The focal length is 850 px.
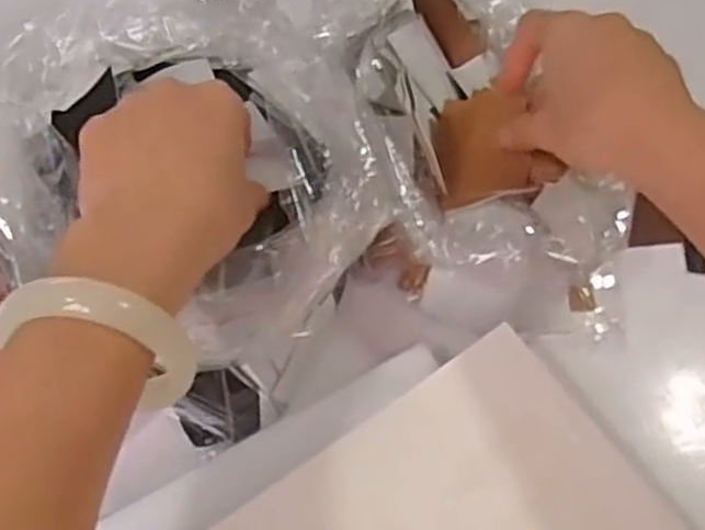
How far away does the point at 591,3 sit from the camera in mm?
619

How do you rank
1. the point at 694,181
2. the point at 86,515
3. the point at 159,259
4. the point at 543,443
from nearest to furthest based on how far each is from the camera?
the point at 86,515, the point at 159,259, the point at 694,181, the point at 543,443

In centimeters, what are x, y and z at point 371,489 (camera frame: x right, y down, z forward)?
(0.7, 9.8, 38.0)

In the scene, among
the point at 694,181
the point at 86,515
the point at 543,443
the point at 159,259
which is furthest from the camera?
the point at 543,443

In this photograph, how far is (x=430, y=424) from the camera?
0.397 metres

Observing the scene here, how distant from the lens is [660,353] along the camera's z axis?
46.1cm

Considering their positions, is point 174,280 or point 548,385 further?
point 548,385

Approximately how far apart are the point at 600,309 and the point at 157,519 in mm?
255

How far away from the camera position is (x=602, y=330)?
0.469 m

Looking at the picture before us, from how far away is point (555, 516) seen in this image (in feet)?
1.261

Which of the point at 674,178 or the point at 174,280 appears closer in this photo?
the point at 174,280

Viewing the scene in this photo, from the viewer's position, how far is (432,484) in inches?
15.20

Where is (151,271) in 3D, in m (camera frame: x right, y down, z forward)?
(-0.070, 0.002, 0.293)

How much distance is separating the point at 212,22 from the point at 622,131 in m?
0.210

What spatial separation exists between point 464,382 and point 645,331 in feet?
0.393

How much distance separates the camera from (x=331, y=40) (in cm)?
45.8

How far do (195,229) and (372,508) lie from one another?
0.152 m

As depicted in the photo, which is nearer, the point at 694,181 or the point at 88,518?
the point at 88,518

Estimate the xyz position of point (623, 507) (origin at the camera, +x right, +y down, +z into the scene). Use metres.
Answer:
(0.117, 0.105, 0.385)

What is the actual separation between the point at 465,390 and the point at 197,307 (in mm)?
133

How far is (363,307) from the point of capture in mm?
463

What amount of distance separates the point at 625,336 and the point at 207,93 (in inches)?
10.25

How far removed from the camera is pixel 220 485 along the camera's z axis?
0.388m
